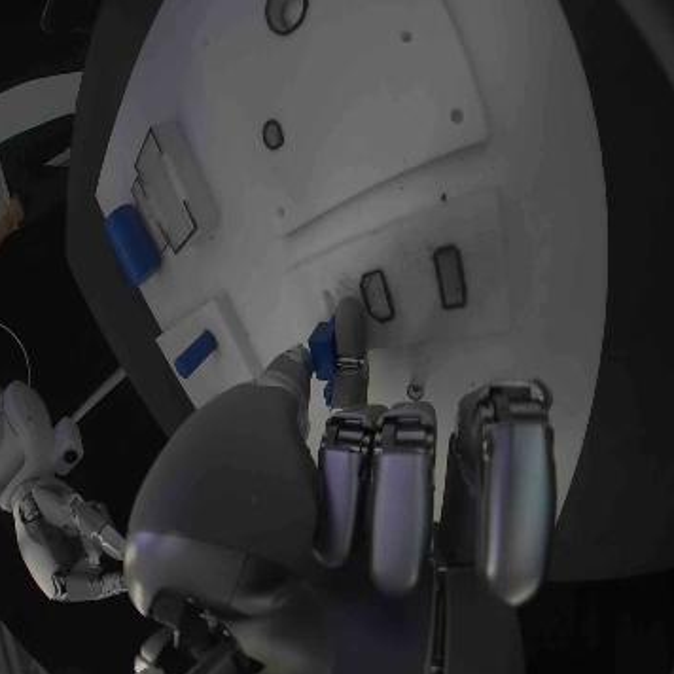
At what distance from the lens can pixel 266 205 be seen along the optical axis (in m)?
0.13

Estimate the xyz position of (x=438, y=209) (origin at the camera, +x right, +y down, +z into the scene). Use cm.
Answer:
(4.3, -4.4, 10.2)

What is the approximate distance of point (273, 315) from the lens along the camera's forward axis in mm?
177

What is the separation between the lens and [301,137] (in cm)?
10.8

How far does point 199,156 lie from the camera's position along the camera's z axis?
0.14 meters

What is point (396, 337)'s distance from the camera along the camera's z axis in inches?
5.35

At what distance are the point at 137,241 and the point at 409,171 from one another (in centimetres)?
21.7

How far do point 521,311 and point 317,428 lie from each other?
0.17 meters

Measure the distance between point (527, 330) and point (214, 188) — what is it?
19.1cm

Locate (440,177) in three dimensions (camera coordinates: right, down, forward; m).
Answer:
(0.045, -0.056, 0.101)

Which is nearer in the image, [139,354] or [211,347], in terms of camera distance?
[211,347]

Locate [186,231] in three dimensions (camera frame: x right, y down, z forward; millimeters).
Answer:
(-97, -59, 147)

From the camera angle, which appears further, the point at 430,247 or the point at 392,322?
the point at 392,322

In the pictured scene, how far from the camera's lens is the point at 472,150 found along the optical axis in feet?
0.30

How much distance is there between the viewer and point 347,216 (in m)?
0.13

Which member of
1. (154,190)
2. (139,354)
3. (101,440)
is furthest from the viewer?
(101,440)

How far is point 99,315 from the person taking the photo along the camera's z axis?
38.7 cm

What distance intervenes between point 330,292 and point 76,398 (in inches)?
46.53

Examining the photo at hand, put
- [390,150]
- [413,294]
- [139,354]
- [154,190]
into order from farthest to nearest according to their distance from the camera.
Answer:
[139,354] → [154,190] → [413,294] → [390,150]

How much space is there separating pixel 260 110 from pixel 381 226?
0.249ft

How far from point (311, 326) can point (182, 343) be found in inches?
6.01

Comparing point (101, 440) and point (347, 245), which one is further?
point (101, 440)

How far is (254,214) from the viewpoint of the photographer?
14.7 centimetres
